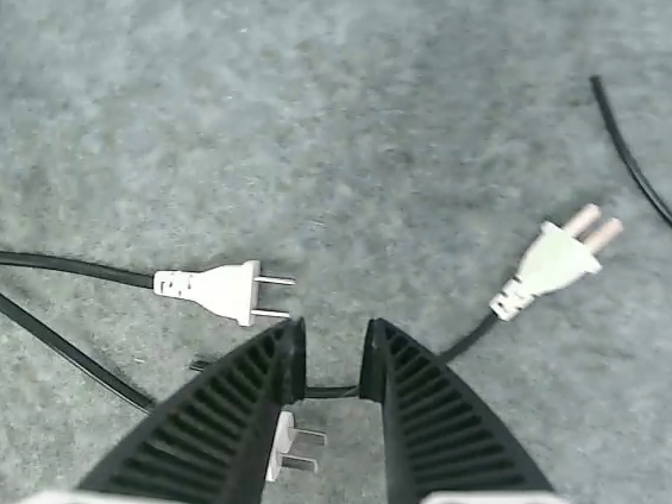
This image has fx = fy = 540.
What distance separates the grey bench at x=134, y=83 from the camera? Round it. Close to 21 cm.
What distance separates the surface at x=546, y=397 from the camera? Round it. Close to 21 cm.
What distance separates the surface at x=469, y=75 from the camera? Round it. Close to 20 cm.
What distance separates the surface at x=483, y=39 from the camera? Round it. Close to 20 cm.
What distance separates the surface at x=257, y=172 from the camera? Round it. Close to 21 cm.
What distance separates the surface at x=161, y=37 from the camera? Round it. Close to 20 cm.
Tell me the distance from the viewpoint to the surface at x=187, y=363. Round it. 21 cm, roughly.
